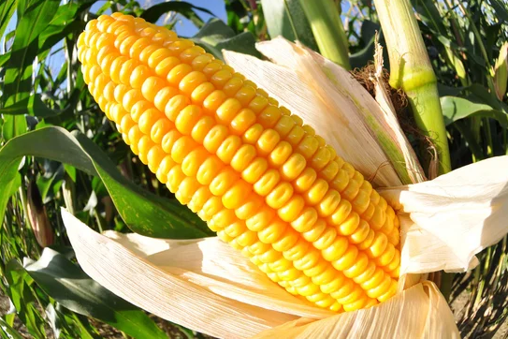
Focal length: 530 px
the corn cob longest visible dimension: 18.5 cm
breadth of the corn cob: 6.2 cm
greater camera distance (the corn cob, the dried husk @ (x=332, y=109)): the dried husk
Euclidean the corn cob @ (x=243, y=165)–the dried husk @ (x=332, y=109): 6.6 cm
